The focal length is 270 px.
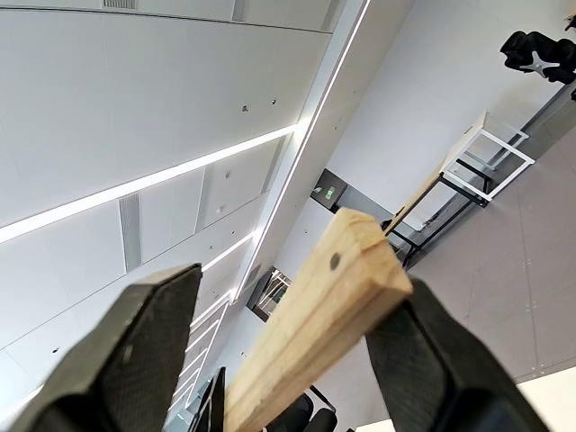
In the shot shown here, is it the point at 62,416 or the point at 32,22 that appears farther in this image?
the point at 32,22

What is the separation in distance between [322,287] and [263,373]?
0.05m

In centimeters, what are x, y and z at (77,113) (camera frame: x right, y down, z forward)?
(-107.4, -66.7, 143.1)

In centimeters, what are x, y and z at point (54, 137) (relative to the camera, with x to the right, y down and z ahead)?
(-118.4, -53.9, 141.3)

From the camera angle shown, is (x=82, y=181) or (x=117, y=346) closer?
(x=117, y=346)

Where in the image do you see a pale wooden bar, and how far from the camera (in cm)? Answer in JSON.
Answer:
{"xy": [351, 261], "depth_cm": 6.7}

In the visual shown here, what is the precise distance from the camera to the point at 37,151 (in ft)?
4.57

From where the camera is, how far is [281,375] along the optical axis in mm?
89

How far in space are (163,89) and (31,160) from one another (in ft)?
2.71

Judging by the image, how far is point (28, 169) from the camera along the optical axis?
4.627ft

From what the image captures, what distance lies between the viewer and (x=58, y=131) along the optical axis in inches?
55.50

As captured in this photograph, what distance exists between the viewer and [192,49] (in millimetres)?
1695

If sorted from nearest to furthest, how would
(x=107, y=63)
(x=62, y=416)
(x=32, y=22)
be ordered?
(x=62, y=416) < (x=32, y=22) < (x=107, y=63)

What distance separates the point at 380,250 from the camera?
68 mm

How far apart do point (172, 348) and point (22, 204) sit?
6.545 feet

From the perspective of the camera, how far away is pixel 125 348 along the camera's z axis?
6.0 centimetres

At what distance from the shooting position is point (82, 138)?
1516mm

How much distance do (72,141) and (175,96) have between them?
0.67 metres
